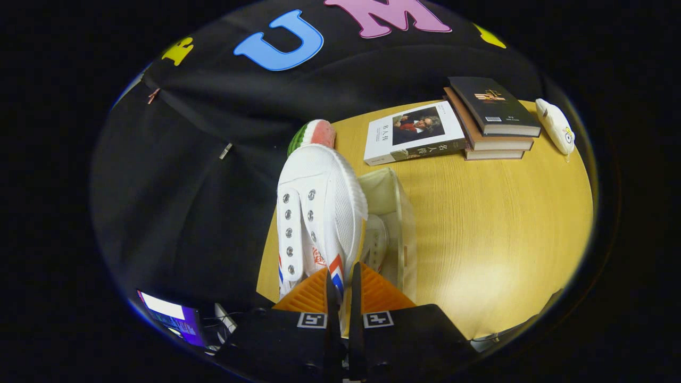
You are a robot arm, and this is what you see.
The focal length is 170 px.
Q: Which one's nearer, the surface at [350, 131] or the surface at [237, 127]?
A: the surface at [350, 131]
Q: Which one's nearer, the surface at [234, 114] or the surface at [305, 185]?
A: the surface at [305, 185]
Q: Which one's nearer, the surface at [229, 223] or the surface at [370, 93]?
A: the surface at [370, 93]
